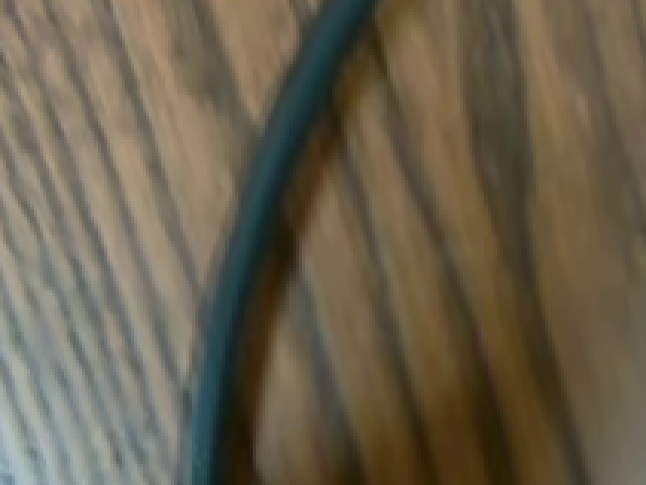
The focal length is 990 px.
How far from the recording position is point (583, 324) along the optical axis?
9.5 cm

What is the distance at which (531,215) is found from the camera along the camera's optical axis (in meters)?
0.094

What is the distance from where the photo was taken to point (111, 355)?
9.7 centimetres

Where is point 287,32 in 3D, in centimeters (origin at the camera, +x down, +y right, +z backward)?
(-2.0, -0.3, -9.4)

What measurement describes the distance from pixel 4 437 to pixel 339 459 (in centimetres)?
3.4

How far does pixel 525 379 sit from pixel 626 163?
22 millimetres

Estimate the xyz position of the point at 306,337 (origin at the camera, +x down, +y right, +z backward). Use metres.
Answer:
(0.009, -0.002, -0.096)

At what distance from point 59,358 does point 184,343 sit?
0.013m

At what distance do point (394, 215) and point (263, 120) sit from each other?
1.5cm

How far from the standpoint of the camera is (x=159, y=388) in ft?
0.318

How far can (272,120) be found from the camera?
9.4cm

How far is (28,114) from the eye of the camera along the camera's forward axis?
0.096 m

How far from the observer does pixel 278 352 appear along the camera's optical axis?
9.6 centimetres

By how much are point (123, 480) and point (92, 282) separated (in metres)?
0.020

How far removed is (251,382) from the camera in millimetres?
96

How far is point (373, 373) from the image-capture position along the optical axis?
0.096m

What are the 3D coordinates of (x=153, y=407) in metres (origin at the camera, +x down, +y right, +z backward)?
(0.016, -0.017, -0.097)
